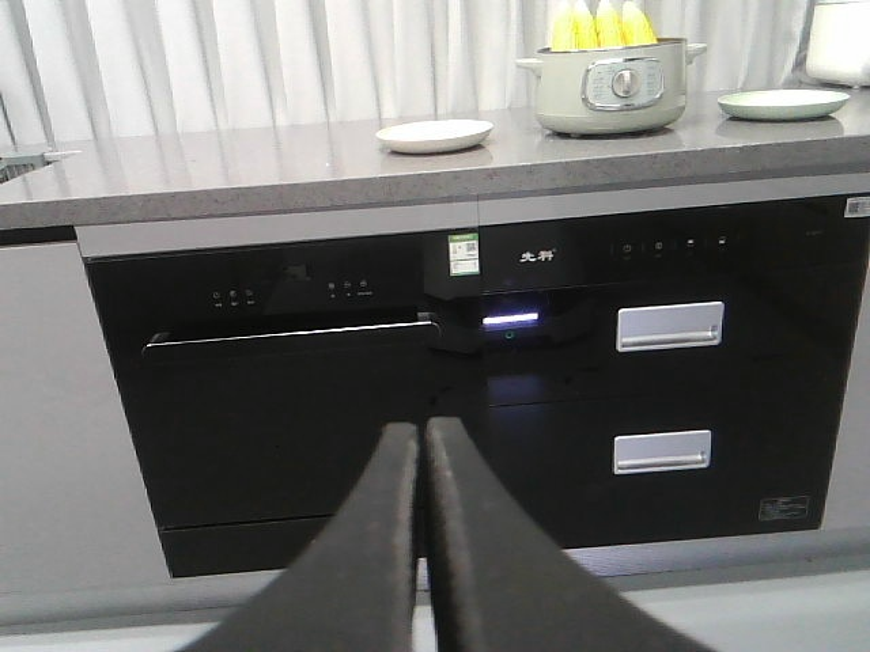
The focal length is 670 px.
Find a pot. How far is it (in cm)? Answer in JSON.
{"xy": [627, 88], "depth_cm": 99.8}
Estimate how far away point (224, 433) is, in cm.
110.0
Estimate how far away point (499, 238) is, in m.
0.995
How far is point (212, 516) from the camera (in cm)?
116.4
